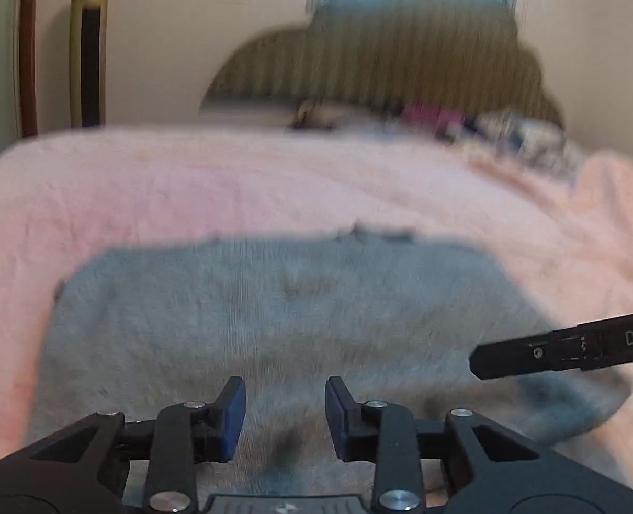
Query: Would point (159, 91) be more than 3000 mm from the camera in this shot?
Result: no
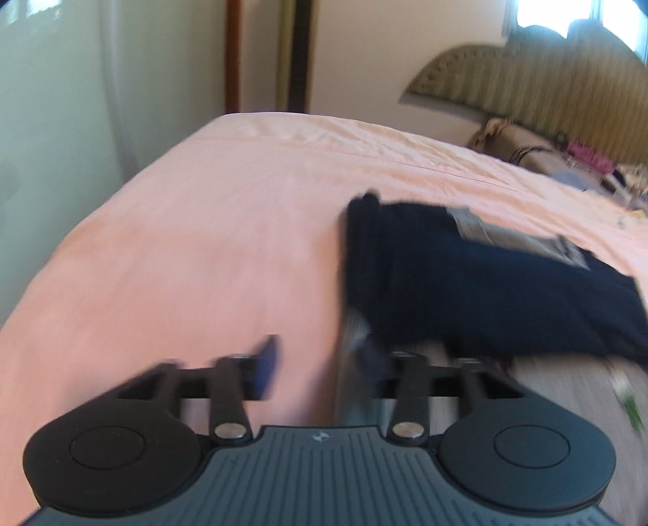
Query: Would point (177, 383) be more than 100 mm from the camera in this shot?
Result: no
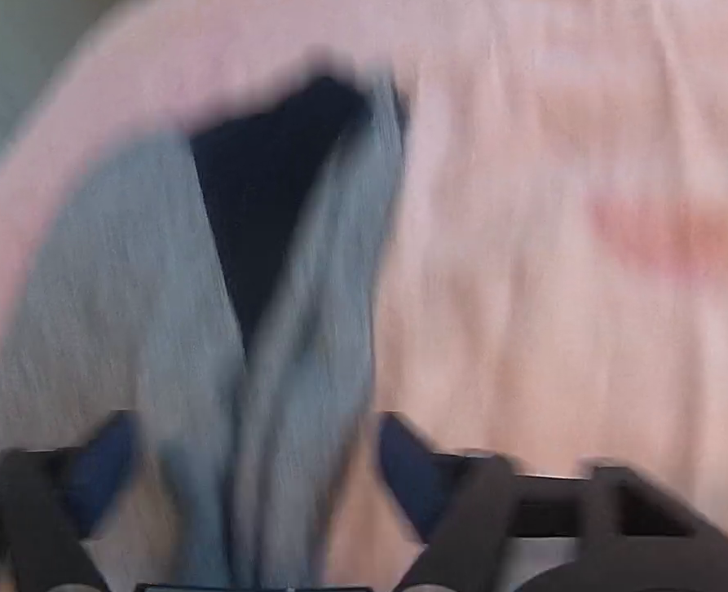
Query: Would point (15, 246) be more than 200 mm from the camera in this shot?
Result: yes
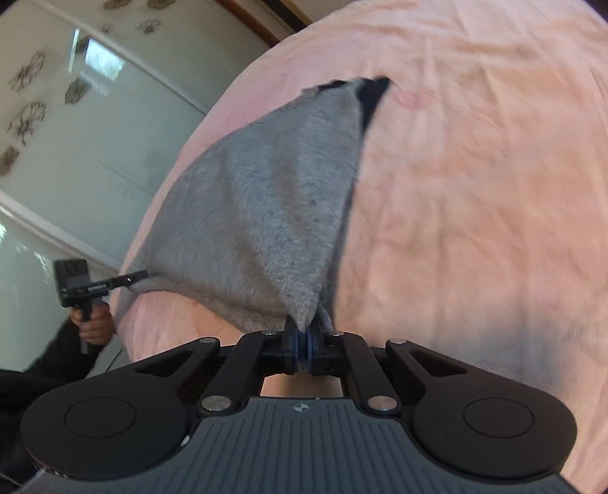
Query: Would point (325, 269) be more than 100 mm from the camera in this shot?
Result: yes
